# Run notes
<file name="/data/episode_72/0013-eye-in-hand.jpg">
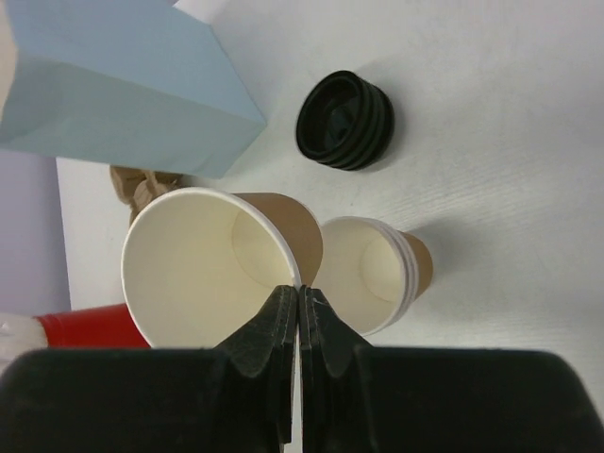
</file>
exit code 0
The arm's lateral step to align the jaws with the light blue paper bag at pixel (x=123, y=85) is 6.1 inches left.
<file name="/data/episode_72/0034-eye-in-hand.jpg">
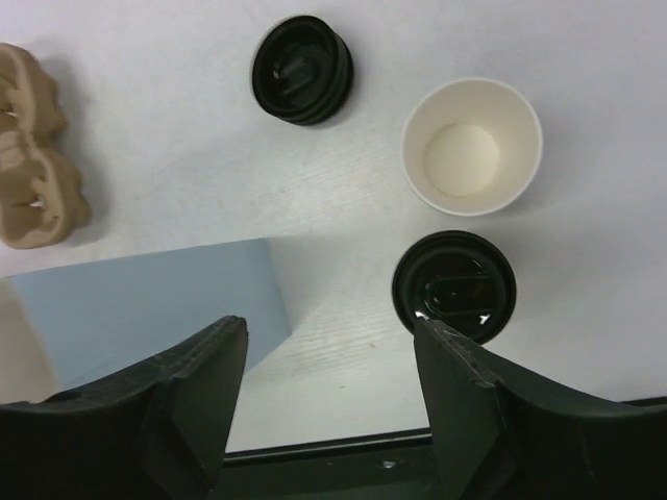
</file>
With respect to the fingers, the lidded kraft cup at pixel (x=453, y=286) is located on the right.
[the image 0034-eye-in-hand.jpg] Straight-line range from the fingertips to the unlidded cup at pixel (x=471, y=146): 9.8 inches.
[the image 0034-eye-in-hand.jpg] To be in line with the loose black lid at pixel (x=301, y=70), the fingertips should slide 0.9 inches left.
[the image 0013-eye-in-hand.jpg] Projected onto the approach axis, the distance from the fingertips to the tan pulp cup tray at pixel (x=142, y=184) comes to 11.9 inches.
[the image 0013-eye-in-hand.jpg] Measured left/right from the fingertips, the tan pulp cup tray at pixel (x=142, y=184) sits 8.8 inches left.
